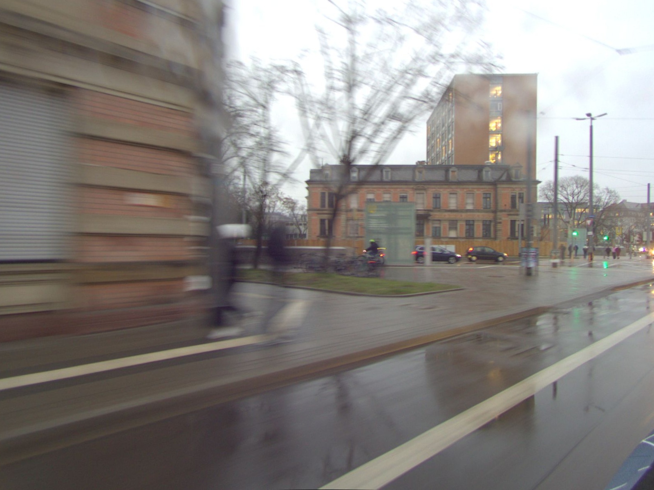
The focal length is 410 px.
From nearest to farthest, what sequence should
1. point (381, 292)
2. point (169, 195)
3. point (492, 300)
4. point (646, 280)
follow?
point (169, 195), point (492, 300), point (381, 292), point (646, 280)

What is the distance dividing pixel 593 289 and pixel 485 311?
291 inches

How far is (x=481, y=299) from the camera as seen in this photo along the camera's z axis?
34.8 ft

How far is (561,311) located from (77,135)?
1032 centimetres

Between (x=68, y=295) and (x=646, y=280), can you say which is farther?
(x=646, y=280)

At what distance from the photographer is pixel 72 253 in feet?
18.9

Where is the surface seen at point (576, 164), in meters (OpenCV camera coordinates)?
(17.32, -5.36, 27.99)

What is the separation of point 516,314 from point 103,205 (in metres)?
8.10

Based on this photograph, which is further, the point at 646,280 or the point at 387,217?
the point at 387,217

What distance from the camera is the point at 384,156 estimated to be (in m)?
15.9

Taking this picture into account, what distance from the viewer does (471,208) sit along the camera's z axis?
63030 mm

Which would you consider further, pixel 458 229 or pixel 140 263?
pixel 458 229

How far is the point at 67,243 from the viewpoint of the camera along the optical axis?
5879mm

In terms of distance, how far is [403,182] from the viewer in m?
63.6

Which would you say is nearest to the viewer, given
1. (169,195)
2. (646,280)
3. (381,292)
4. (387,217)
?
(169,195)

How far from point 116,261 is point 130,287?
17.6 inches

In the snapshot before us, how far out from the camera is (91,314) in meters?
5.80

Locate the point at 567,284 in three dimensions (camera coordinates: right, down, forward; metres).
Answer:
(8.76, 1.38, 14.69)

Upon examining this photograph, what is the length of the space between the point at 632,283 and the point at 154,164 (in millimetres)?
17339

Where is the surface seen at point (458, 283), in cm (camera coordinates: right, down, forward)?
(490, 137, 1509)

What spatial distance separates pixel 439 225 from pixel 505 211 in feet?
32.9

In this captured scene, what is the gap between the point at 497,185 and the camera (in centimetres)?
6264

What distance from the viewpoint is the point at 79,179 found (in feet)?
18.6
